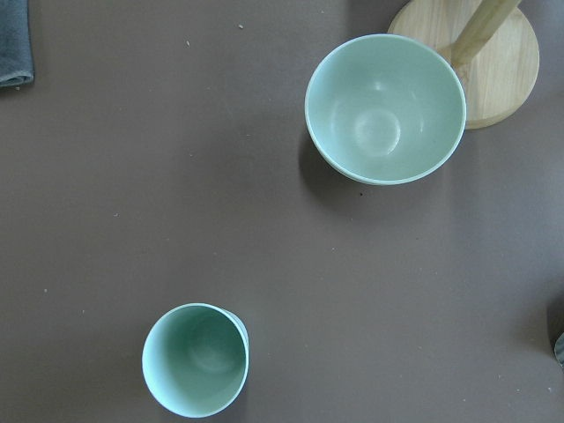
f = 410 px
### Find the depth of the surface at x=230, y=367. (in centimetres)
Approx. 36.2cm.

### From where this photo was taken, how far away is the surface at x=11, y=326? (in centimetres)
Approx. 37.6cm.

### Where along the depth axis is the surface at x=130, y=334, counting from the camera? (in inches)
Approx. 14.6in.

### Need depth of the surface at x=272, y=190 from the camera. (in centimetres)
Approx. 39.1cm.

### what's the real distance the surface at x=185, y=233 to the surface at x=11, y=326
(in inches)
Approx. 7.1in.

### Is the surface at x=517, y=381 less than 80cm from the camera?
Yes.

